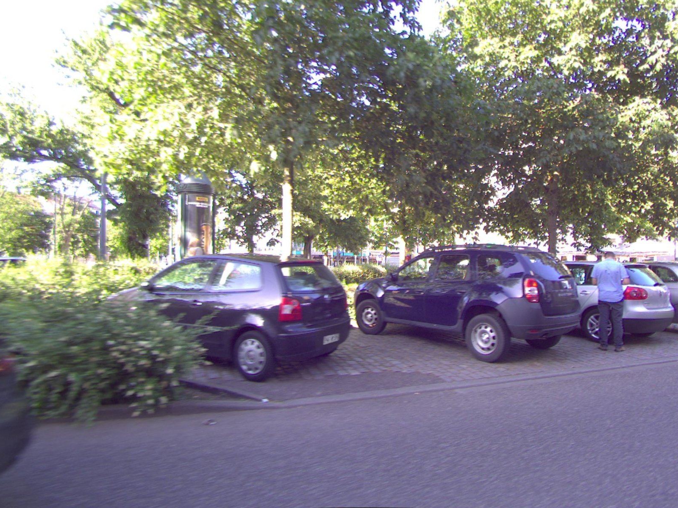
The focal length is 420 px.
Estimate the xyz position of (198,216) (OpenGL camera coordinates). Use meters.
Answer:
(-5.76, 1.49, -17.72)

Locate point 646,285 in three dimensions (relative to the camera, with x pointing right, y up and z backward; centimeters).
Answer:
(553, -55, -715)

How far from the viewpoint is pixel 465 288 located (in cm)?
622

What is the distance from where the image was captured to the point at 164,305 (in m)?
4.73

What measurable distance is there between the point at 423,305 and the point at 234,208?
50.3ft

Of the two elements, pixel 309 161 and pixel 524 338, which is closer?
pixel 524 338

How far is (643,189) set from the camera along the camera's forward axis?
445 inches

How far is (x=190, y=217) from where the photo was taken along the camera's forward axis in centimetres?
1763

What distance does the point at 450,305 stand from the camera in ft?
21.3

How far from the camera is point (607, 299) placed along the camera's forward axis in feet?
22.2

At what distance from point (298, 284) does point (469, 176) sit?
5.90 metres

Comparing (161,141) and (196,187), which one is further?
(196,187)

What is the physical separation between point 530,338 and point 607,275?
1.65 m

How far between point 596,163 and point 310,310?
802 centimetres

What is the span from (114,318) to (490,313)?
4697 millimetres

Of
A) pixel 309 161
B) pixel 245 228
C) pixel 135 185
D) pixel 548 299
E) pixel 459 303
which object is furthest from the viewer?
pixel 135 185

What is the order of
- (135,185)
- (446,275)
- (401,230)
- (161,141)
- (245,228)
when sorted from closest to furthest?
(446,275) → (161,141) → (401,230) → (245,228) → (135,185)

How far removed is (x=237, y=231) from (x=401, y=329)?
16.8 m

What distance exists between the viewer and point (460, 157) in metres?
7.39

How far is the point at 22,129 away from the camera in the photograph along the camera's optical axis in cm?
3286

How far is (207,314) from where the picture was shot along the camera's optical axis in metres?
4.20

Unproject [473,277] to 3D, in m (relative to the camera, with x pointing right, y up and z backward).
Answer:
(2.06, -0.34, -6.23)

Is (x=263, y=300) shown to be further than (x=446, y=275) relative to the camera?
No
